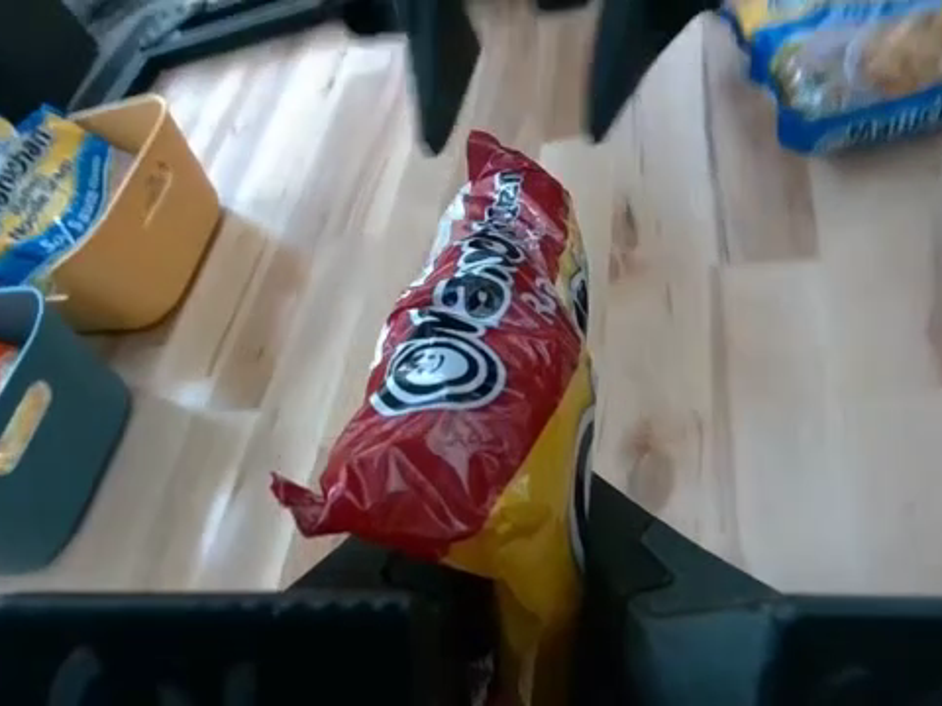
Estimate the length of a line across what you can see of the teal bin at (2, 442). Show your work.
True size ≈ 14.7 cm
Endpoints: (0, 571), (5, 289)
Size in pixels = √((5 - 0)² + (571 - 289)²) = 282 px
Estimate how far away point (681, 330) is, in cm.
27.2
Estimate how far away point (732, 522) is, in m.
0.224
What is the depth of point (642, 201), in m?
0.318
